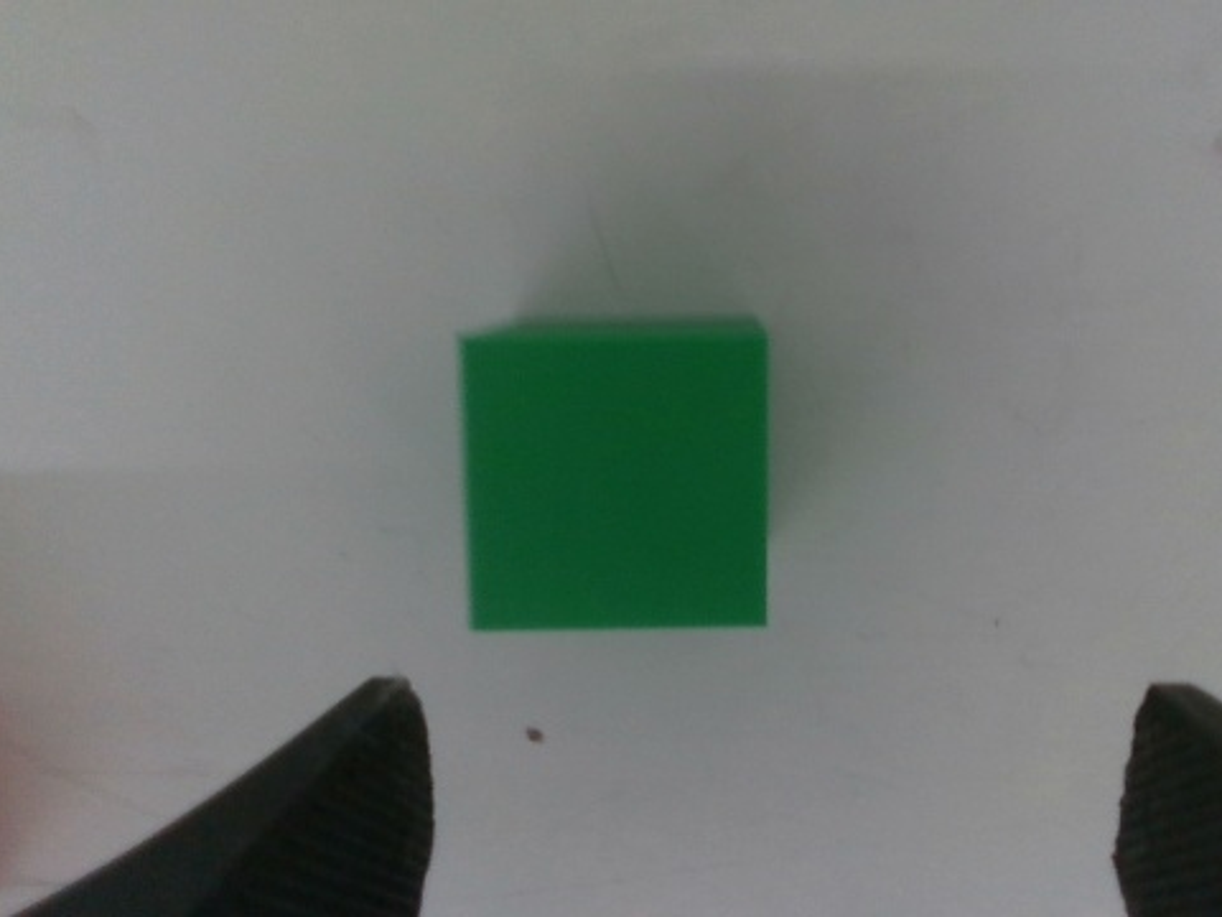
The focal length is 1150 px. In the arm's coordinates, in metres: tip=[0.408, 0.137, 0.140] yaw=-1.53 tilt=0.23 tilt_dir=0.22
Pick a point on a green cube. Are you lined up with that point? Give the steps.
Green cube: at (617, 477)
Going straight down, the gripper lands at: (772, 573)
Offset right in the picture ≈ -0.026 m
Offset up in the picture ≈ 0.017 m
Picture right, in the arm's axes = (cos(yaw), sin(yaw)) = (cos(-1.53), sin(-1.53)) = (0.041, -0.999)
Picture up, in the arm's axes = (-sin(yaw), cos(yaw)) = (0.999, 0.041)
Move = offset right × picture right + offset up × picture up = -0.026 × (0.041, -0.999) + 0.017 × (0.999, 0.041) = (0.016, 0.027) m
New position = tip + move = (0.408, 0.137) + (0.016, 0.027) = (0.424, 0.164) m
Length of the move = √(0.016² + 0.027²) = 0.031 m
Lined up (within 0.02 m)? 0.031 ≥ 0.02, so no
